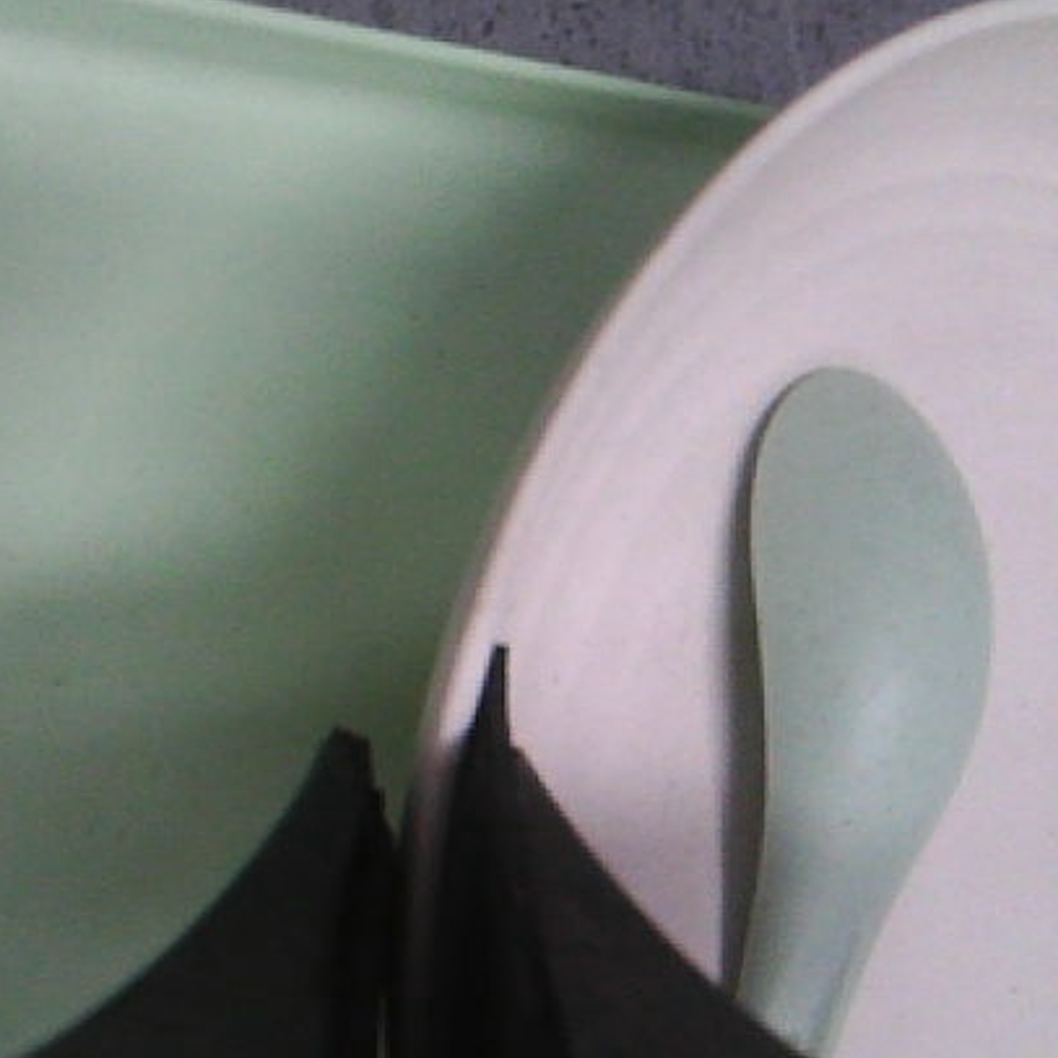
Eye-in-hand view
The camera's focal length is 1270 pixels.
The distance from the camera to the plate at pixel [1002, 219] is 18.8 cm.
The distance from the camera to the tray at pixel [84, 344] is 17.0 cm.
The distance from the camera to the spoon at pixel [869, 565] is 18.9 cm.
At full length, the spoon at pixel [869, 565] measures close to 8.9 cm.
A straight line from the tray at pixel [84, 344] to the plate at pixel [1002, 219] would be 13.3 cm long.
